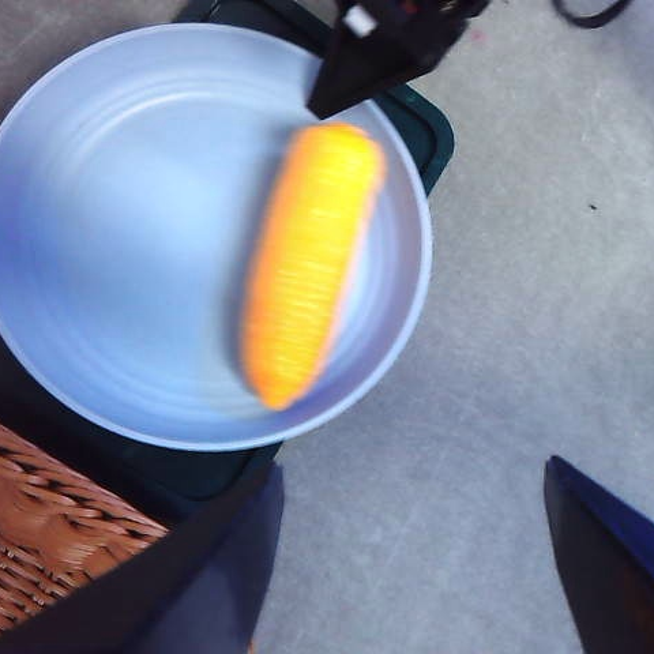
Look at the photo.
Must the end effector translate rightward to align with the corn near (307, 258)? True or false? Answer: False
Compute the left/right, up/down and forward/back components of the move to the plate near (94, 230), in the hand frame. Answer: 159 mm to the left, 8 mm up, 199 mm forward
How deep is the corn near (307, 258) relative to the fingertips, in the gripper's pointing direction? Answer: 180 mm
